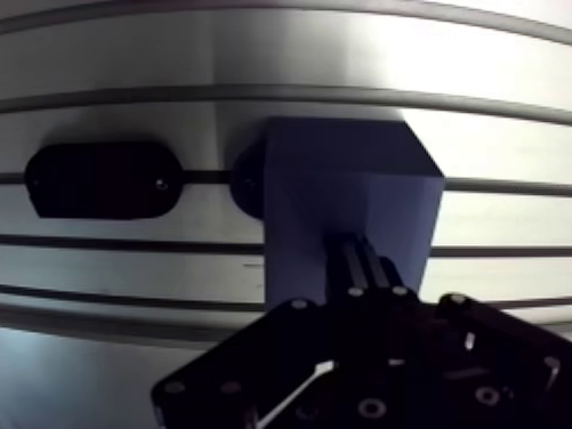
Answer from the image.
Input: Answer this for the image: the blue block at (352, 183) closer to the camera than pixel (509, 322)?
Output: No
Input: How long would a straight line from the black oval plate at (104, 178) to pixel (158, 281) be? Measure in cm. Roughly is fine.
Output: 9 cm
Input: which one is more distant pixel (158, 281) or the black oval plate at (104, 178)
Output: Pixel (158, 281)
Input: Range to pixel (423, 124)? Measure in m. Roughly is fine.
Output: 0.23 m
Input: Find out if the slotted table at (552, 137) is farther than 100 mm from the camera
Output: Yes
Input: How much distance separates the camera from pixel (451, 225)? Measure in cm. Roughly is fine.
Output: 26 cm
